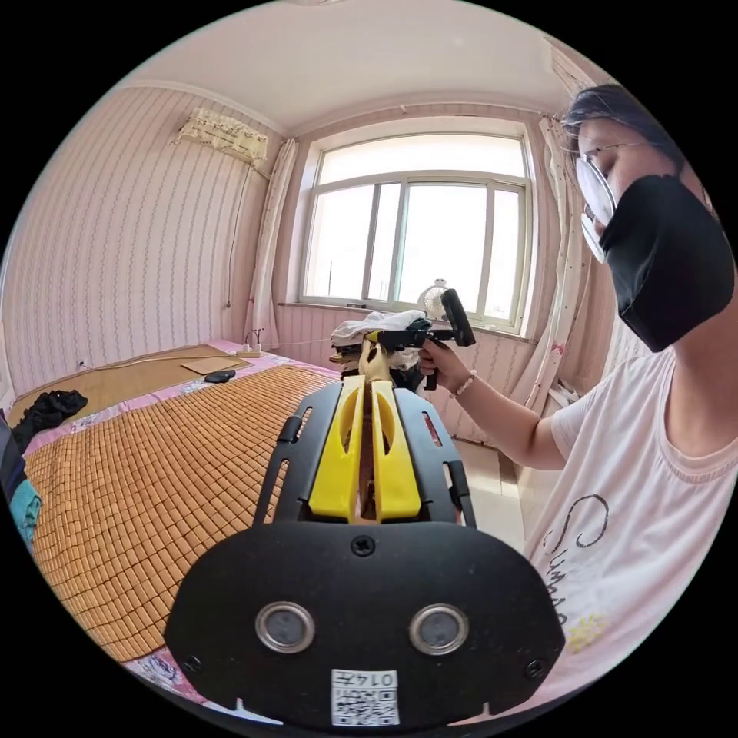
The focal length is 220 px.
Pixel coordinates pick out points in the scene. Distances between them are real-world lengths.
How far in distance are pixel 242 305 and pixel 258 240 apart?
0.792 meters

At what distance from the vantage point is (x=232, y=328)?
2133 mm

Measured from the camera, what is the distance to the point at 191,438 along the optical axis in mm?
569

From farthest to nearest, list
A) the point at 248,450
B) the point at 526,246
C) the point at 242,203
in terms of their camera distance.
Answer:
the point at 242,203, the point at 526,246, the point at 248,450

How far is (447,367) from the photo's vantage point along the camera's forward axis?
0.417 meters

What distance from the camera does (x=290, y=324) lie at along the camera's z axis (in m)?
2.242

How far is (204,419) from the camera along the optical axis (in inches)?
27.28

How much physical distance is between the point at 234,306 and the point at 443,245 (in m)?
2.253

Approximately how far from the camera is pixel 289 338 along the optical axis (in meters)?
2.285

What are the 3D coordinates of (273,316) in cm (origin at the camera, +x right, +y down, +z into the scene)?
(-112.4, -68.9, 225.5)

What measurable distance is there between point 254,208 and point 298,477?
2.965m

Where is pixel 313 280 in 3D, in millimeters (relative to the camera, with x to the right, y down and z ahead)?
(-669, -1091, 2268)

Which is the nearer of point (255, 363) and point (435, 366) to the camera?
point (435, 366)

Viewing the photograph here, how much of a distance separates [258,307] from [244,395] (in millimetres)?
1565

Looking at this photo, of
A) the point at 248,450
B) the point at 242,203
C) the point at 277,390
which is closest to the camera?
the point at 248,450

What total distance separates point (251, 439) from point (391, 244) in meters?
1.964

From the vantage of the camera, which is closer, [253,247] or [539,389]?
[539,389]

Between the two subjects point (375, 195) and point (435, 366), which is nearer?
point (435, 366)

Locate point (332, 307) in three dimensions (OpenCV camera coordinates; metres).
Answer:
(-0.375, -0.654, 1.966)

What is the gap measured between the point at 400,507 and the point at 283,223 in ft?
9.237

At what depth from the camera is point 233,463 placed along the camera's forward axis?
1.681 feet

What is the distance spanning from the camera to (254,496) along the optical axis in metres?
0.419

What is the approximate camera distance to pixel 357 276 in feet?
6.693
